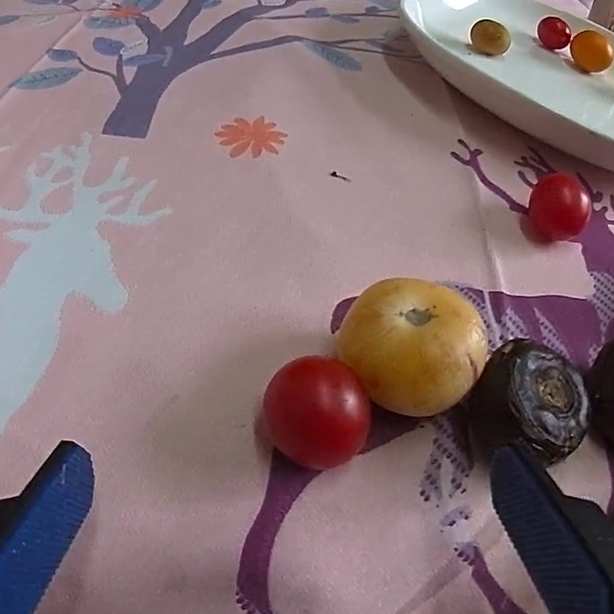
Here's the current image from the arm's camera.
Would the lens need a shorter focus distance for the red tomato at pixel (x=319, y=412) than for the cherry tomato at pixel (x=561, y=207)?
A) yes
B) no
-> A
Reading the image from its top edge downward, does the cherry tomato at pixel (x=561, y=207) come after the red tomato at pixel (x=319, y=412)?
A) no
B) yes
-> A
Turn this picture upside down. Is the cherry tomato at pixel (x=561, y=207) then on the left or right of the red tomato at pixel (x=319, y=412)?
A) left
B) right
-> A
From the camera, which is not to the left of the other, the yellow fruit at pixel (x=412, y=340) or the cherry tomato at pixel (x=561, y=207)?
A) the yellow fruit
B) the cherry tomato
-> B
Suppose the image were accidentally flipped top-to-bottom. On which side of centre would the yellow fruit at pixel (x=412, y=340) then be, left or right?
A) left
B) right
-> B
